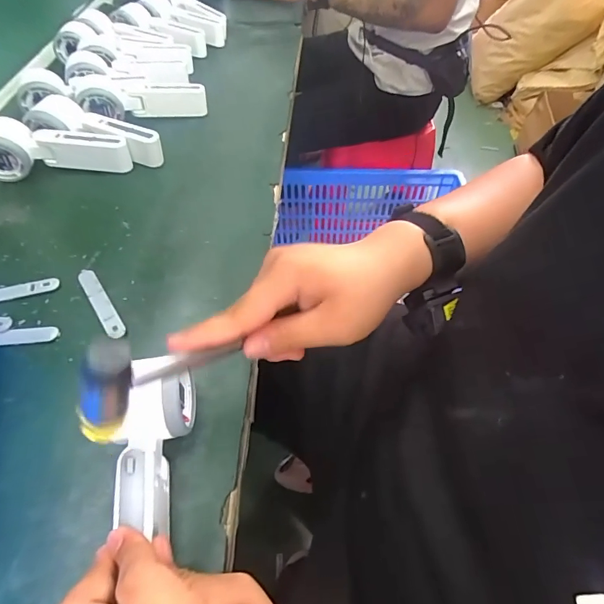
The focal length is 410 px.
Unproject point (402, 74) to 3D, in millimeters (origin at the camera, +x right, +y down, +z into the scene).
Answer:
(234, -531, 905)

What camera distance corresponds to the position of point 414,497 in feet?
0.934

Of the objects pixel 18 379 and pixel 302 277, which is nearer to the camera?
pixel 302 277

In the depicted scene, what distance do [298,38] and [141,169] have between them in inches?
18.16

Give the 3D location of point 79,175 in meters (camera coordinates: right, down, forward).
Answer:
(-0.271, -0.157, 0.502)

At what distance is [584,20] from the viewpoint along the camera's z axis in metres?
1.642

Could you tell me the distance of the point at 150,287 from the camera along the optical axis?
1.355ft

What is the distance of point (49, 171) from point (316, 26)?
1033 mm

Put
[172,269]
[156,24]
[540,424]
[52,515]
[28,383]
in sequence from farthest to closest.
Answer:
[156,24], [172,269], [28,383], [52,515], [540,424]

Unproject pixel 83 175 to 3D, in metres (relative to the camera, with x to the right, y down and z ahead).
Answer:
(-0.267, -0.158, 0.503)

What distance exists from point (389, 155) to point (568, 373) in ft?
3.360

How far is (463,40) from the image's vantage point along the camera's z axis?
0.876m

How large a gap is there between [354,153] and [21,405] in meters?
0.953

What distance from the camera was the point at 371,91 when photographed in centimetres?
92.1

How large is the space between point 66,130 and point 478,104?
199.6cm

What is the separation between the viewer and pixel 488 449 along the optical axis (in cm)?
24.8

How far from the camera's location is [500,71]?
1.839 m

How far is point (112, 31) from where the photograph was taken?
64.8 cm

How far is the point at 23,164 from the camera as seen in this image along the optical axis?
0.484 meters

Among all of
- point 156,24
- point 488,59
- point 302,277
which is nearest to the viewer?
point 302,277

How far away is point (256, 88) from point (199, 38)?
5.33 inches

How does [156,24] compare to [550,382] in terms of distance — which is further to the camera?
[156,24]

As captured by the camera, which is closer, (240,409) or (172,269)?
(240,409)
